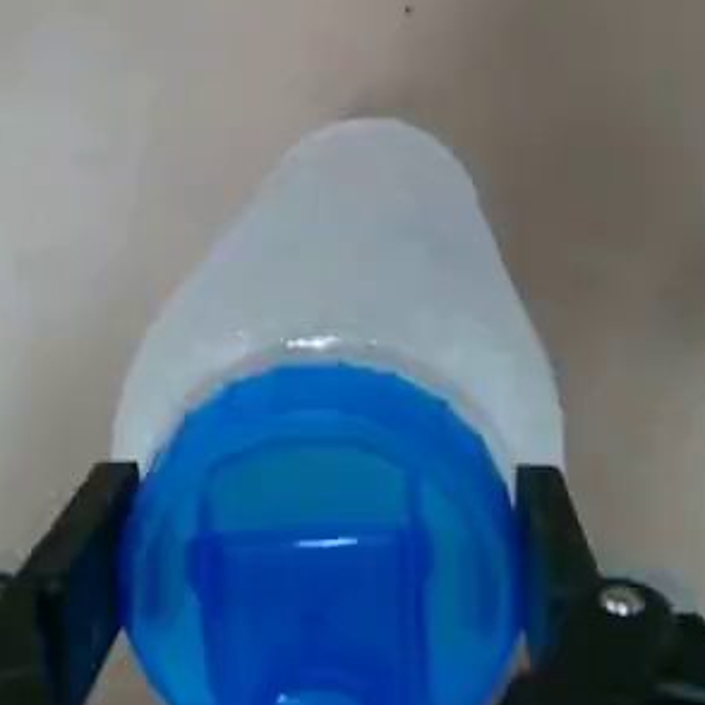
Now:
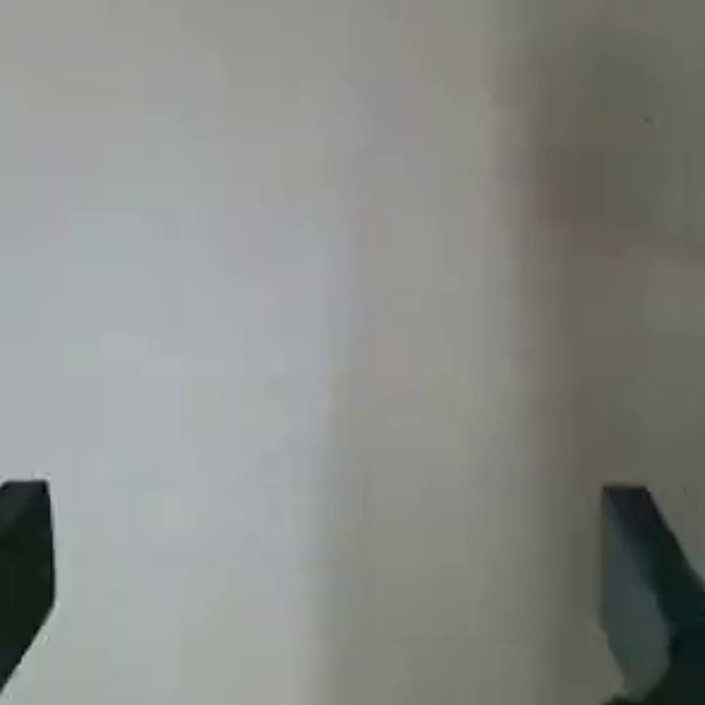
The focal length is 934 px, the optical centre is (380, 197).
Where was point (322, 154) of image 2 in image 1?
out of view
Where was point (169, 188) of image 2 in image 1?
out of view
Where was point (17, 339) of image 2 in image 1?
out of view
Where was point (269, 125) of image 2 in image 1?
out of view
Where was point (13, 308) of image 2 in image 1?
out of view
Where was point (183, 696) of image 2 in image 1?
out of view
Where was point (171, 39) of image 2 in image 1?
out of view
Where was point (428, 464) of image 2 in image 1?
out of view
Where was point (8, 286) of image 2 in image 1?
out of view
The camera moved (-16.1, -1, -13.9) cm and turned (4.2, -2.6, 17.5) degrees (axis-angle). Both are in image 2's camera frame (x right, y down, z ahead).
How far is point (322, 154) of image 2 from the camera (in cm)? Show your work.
Match in image 1: out of view, so can't triangulate
Depth by eye ≈ 55.1 cm
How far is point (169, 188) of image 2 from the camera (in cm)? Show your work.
Match in image 1: out of view, so can't triangulate
Depth by eye ≈ 55.5 cm
